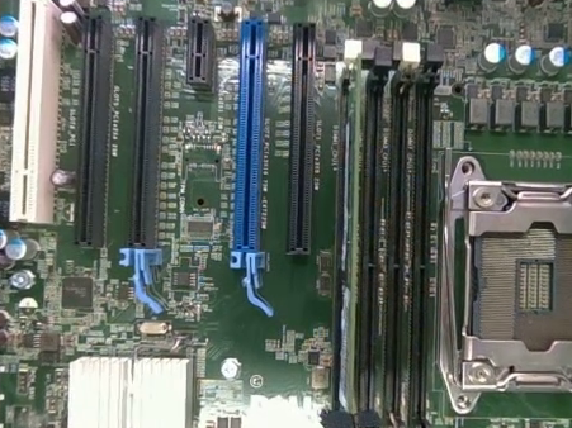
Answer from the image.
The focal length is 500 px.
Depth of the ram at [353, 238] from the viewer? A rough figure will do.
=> 0.20 m
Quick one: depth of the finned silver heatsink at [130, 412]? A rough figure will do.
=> 0.19 m
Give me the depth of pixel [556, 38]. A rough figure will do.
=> 0.20 m
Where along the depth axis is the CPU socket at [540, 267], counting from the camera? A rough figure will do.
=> 0.19 m
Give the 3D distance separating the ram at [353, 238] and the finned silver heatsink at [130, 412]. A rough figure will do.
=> 0.11 m
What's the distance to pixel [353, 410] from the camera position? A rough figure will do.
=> 0.19 m
